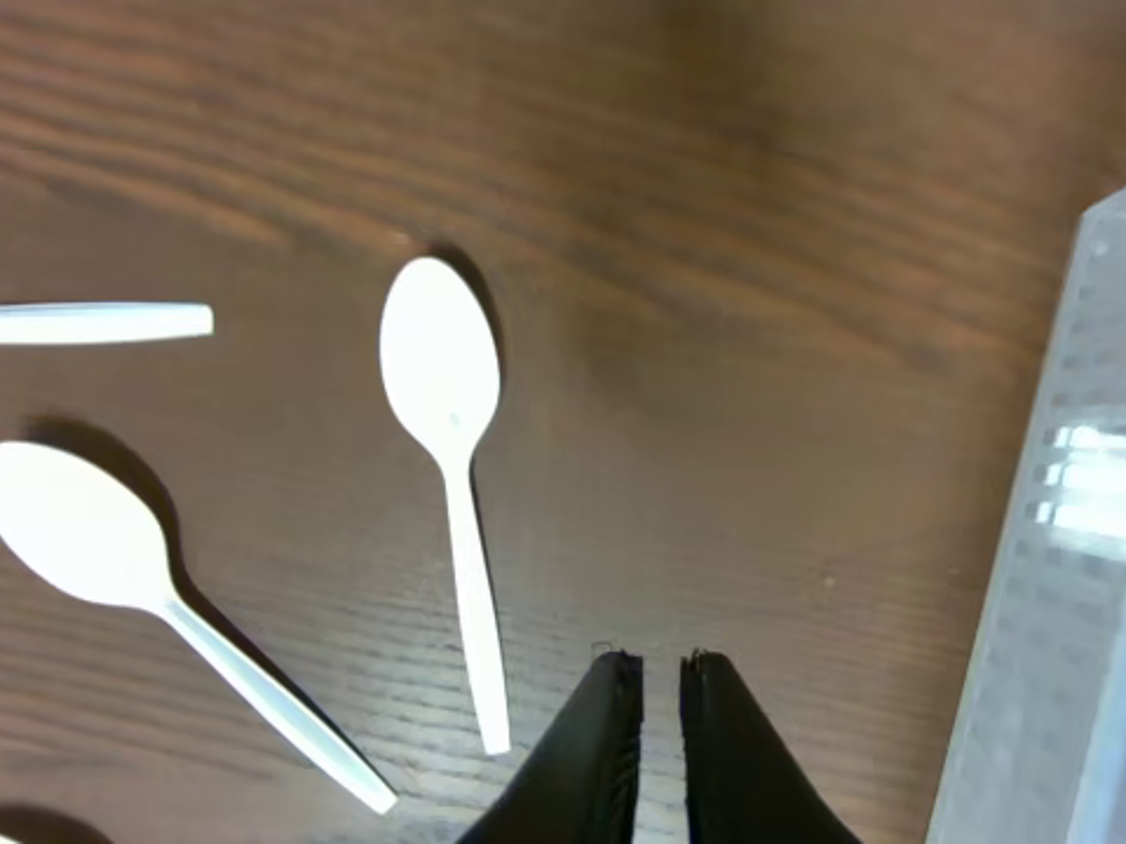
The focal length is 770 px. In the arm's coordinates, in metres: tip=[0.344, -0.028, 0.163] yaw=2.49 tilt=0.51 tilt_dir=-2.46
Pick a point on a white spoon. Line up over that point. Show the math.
White spoon: pixel (71, 519)
Going straight down, the gripper lands at: (586, 535)
Error right in the image ≈ -0.163 m
Error up in the image ≈ 0.006 m
Image right, in the arm's axes = (cos(yaw), sin(yaw)) = (cos(2.49), sin(2.49)) = (-0.795, 0.606)
Image up, in the arm's axes = (-sin(yaw), cos(yaw)) = (-0.606, -0.795)
Move = error right · image right + error up · image up = -0.163 · (-0.795, 0.606) + 0.006 · (-0.606, -0.795) = (0.126, -0.104) m
Target = tip + move = (0.344, -0.028) + (0.126, -0.104) = (0.470, -0.132) m
Length of the move = √(0.126² + (-0.104)²) = 0.163 m
Lined up before moving (within 0.02 m)? 0.163 ≥ 0.02, so no
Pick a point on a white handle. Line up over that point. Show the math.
White handle: pixel (71, 324)
Going straight down, the gripper lands at: (586, 535)
Error right in the image ≈ -0.170 m
Error up in the image ≈ 0.069 m
Image right, in the arm's axes = (cos(yaw), sin(yaw)) = (cos(2.49), sin(2.49)) = (-0.795, 0.606)
Image up, in the arm's axes = (-sin(yaw), cos(yaw)) = (-0.606, -0.795)
Move = error right · image right + error up · image up = -0.170 · (-0.795, 0.606) + 0.069 · (-0.606, -0.795) = (0.093, -0.158) m
Target = tip + move = (0.344, -0.028) + (0.093, -0.158) = (0.437, -0.186) m
Length of the move = √(0.093² + (-0.158)²) = 0.183 m
Lined up before moving (within 0.02 m)? 0.183 ≥ 0.02, so no
